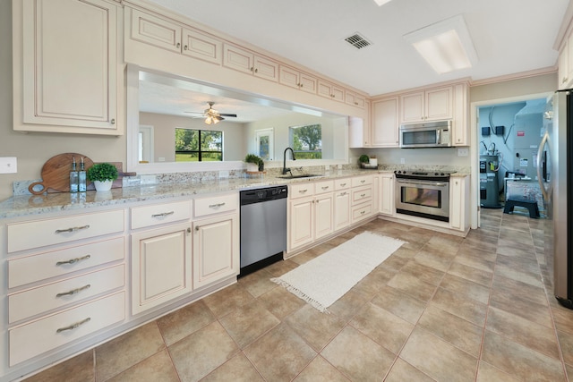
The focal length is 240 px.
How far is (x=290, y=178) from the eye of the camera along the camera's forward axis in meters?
2.97

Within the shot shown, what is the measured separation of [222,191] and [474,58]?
3239 millimetres

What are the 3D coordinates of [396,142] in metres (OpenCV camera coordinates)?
(1.97, -0.87, 4.38)

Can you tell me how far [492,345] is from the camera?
1.50 meters

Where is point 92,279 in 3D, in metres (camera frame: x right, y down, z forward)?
(-1.15, 0.52, 1.44)

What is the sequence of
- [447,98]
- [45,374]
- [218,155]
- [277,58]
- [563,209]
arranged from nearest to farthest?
[45,374] < [563,209] < [277,58] < [447,98] < [218,155]

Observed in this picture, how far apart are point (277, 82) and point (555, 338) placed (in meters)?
3.12

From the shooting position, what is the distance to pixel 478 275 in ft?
7.86

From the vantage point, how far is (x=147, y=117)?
6.64m

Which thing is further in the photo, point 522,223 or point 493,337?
point 522,223

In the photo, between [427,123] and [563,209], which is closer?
[563,209]

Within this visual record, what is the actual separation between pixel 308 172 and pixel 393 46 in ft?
6.54

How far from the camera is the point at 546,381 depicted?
49.3 inches

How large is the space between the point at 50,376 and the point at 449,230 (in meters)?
4.46

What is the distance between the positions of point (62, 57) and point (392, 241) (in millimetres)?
3743

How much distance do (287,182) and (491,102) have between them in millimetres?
3495

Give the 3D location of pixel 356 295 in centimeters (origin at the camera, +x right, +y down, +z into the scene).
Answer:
(59, 88, 206)

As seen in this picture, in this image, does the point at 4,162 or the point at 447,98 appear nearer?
the point at 4,162

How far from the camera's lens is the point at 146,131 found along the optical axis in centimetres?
666

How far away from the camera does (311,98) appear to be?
3299mm

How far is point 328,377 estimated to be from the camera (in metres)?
1.29

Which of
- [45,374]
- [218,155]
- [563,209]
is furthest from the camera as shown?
[218,155]

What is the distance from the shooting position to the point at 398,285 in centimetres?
221
